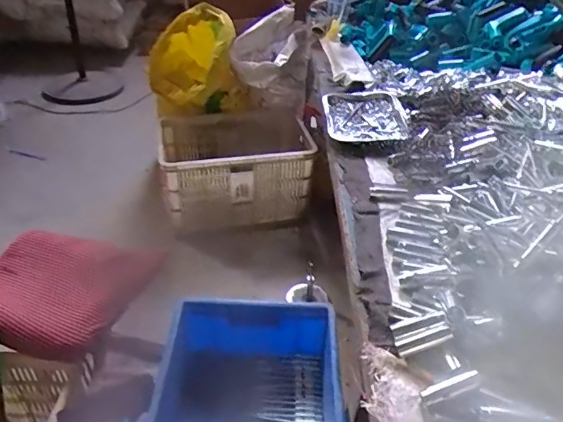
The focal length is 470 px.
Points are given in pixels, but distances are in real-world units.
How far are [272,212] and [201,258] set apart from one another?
36.9cm

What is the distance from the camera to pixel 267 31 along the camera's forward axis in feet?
5.704

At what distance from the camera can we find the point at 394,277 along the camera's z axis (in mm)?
693

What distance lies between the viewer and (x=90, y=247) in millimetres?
1067

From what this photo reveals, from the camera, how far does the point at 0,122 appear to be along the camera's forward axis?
98.06 inches

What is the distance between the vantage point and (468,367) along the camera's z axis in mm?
548

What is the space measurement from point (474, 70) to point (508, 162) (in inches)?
16.97

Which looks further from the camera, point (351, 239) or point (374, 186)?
point (374, 186)

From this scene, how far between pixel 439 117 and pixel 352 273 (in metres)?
0.503

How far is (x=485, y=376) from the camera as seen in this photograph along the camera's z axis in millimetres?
535

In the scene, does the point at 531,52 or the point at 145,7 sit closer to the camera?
the point at 531,52

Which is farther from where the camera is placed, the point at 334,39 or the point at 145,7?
the point at 145,7

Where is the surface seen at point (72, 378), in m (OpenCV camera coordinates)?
(-0.435, 0.349, 0.970)

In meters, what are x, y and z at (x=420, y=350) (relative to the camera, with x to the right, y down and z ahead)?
(0.172, 0.172, 0.576)

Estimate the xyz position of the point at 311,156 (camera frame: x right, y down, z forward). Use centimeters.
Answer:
(9.9, -17.9, 154.1)

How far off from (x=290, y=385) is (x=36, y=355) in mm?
508

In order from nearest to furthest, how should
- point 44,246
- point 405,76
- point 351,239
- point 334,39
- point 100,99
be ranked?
point 351,239, point 44,246, point 405,76, point 334,39, point 100,99

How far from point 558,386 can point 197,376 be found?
1.989ft

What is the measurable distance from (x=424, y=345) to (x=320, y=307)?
1.056 feet

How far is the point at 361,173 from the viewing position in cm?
91.0

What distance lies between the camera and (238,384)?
0.876 m

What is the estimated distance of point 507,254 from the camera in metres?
0.616

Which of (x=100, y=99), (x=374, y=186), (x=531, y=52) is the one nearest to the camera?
(x=374, y=186)
